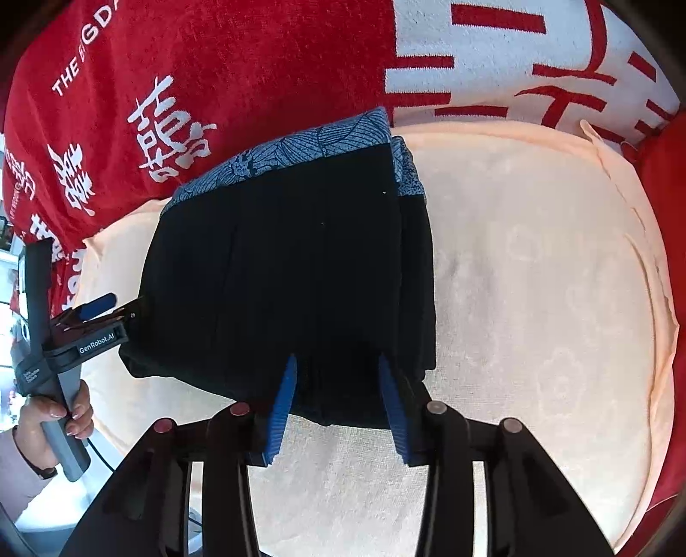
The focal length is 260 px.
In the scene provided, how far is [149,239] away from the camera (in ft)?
1.101

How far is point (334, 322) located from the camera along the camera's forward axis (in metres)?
0.140

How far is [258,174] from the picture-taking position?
0.607ft

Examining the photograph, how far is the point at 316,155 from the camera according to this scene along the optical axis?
0.165m

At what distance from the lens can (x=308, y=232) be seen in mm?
158

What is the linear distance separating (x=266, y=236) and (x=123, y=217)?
1.521 ft

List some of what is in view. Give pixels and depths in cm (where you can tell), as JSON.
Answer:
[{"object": "peach towel", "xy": [536, 300], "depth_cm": 14.4}, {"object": "red blanket", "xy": [257, 65]}, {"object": "pants", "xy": [278, 265], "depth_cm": 15.9}]

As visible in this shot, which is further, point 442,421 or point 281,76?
point 281,76

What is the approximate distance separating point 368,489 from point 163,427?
0.147m

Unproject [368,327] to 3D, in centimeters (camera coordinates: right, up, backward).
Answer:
(1.6, -1.9, -13.5)

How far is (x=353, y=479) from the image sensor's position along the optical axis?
15.0 cm

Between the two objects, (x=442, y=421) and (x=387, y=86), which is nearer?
(x=442, y=421)

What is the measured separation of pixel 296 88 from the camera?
0.169m

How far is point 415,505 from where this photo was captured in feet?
0.428

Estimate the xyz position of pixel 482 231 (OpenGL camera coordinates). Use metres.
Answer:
(0.104, 0.044, -0.166)

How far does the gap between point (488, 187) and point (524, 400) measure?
0.523 feet

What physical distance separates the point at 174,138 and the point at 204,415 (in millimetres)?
296

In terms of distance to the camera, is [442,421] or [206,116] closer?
[442,421]
